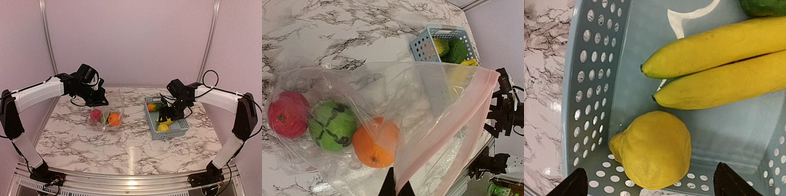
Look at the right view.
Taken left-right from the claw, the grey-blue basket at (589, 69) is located 45 mm to the left.
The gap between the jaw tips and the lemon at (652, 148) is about 29 mm.
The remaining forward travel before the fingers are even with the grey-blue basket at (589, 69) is 63 mm.
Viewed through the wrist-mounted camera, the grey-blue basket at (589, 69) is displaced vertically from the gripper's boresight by 44 mm up.
